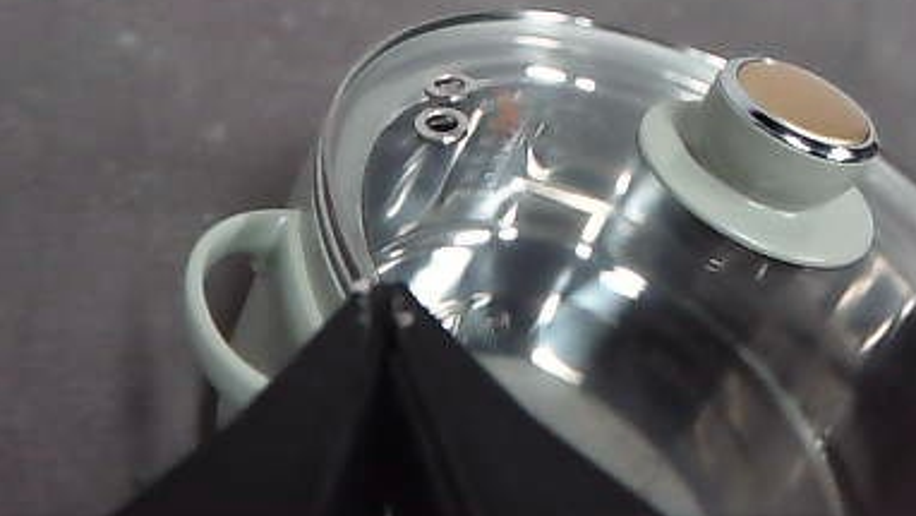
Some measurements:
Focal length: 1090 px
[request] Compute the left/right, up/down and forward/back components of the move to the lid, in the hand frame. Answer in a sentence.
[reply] The end effector reaches the lid with its fingertips after moving 164 mm right, 154 mm down and 219 mm forward.
